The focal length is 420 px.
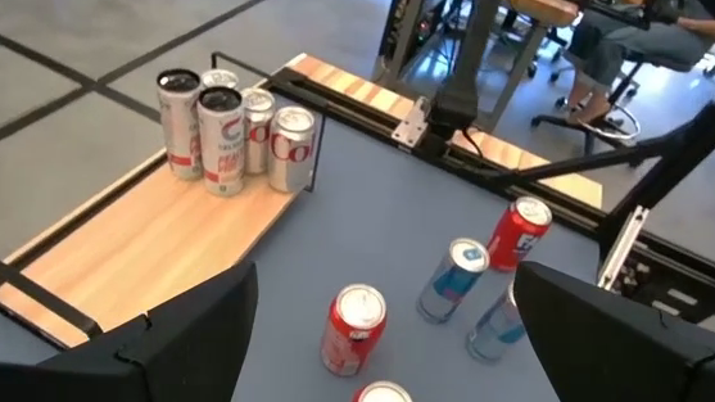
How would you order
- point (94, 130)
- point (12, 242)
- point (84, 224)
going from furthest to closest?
point (94, 130), point (12, 242), point (84, 224)

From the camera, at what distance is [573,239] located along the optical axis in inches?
31.18

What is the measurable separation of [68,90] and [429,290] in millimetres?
2195

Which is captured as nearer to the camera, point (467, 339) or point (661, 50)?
point (467, 339)

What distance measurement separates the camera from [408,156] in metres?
0.858

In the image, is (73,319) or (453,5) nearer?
(73,319)

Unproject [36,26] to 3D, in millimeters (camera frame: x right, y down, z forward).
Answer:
(-1836, -999, 2325)

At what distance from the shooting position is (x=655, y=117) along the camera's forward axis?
3.181 metres

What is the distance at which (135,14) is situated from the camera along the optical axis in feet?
8.681

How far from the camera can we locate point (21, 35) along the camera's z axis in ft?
7.344

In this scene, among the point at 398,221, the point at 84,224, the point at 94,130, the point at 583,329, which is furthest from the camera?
the point at 94,130

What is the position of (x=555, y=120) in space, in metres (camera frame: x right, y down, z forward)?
(1.338, -0.548, 2.845)

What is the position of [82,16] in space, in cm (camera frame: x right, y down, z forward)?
(-168.5, -113.4, 250.3)

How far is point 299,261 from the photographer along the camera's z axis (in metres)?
0.625

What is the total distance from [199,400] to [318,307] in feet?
1.697

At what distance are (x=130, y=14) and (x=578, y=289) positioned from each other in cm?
319.6

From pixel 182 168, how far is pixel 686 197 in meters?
2.977

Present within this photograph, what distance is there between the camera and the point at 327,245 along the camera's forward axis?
0.656m

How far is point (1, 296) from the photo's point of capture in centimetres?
45.2

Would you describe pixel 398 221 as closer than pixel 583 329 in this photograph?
No

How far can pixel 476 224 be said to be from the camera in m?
0.762

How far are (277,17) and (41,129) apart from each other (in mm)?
1805

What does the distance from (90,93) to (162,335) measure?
2.413 meters
